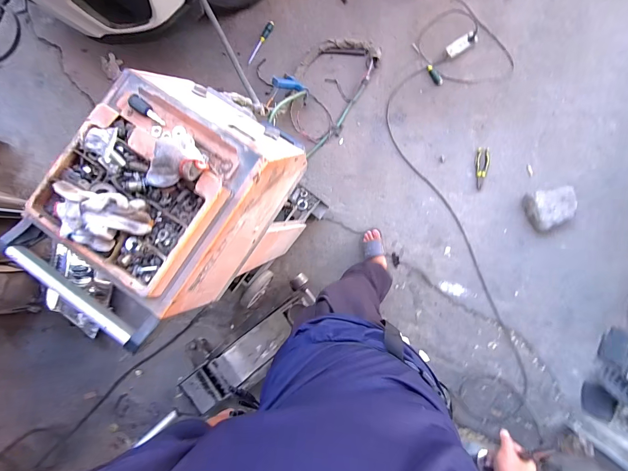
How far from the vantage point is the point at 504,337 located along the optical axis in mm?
1362

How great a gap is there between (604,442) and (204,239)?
164.4cm

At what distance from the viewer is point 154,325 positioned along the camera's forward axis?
1.942 ft

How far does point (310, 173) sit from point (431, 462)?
132.3 centimetres

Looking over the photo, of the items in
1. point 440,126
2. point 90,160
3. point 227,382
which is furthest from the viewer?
point 440,126

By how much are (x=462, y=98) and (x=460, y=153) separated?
10.68 inches

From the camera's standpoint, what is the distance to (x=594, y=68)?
1451 mm

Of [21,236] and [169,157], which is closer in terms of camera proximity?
[169,157]

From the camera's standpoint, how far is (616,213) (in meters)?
1.378

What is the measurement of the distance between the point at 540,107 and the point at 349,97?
3.008 feet

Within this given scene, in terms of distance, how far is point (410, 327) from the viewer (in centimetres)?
138.4

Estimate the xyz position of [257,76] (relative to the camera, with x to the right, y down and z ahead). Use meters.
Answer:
(-0.288, -0.815, 1.527)

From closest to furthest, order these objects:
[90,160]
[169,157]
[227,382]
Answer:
1. [169,157]
2. [90,160]
3. [227,382]

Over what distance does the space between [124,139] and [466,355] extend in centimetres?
150.9

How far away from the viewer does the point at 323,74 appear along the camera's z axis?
4.942ft

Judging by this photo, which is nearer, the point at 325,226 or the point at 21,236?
the point at 21,236

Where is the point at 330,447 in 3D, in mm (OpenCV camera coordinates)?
(12, 151, 212)

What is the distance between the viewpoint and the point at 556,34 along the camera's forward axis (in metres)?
1.488

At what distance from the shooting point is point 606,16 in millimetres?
1467

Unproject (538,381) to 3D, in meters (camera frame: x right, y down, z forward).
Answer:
(1.004, 0.651, 1.333)

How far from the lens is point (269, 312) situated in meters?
1.342

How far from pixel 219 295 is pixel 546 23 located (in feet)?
6.556
